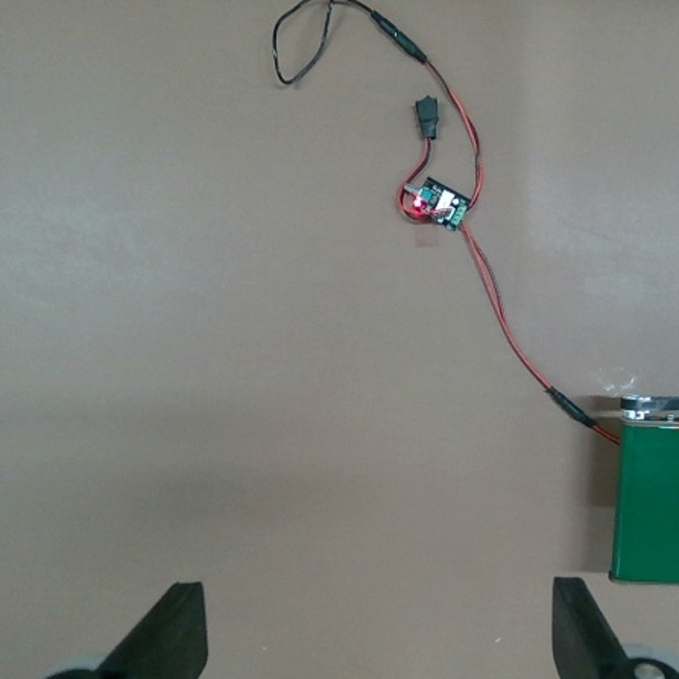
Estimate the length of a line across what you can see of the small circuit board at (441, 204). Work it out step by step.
Physical span ≈ 4.9 cm
Endpoints: (417, 191), (462, 215)
Span in the image = sqrt((462 - 417)^2 + (215 - 191)^2) = 51 px
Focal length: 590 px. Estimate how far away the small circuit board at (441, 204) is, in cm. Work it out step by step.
Distance from the camera = focal length * physical span / span in the image = 590 * 4.9 / 51 = 56.7 cm
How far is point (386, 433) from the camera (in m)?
0.608
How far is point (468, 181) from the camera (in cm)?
58.3
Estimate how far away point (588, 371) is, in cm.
60.4
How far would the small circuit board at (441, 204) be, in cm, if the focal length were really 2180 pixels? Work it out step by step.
Distance from the camera = focal length * physical span / span in the image = 2180 * 4.9 / 51 = 209.5 cm
